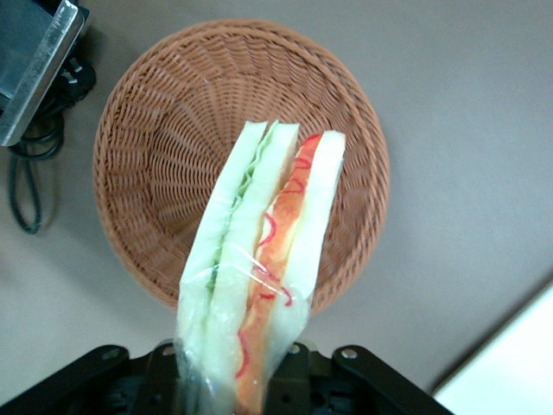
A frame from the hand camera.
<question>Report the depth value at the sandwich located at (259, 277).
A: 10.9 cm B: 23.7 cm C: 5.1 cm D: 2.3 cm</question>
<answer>A</answer>
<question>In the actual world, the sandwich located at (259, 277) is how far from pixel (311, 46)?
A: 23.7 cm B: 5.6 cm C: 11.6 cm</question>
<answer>A</answer>
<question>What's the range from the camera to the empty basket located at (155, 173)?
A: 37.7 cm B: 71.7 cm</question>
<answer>A</answer>
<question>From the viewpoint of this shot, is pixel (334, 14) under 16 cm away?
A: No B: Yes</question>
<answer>A</answer>
